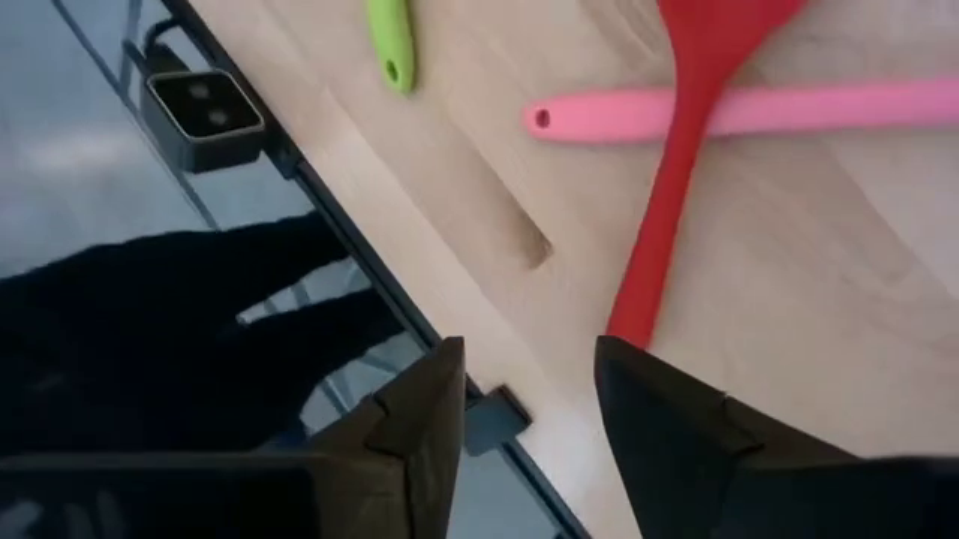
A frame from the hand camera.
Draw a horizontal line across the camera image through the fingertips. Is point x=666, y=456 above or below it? below
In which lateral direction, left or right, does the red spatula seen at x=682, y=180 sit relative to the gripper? right
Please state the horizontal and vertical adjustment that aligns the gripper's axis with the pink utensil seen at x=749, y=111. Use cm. right by 7, then up by 5
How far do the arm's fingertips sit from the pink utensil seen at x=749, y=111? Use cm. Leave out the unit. 10
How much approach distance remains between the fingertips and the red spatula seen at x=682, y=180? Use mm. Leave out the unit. 50
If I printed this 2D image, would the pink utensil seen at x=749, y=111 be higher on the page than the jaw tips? yes
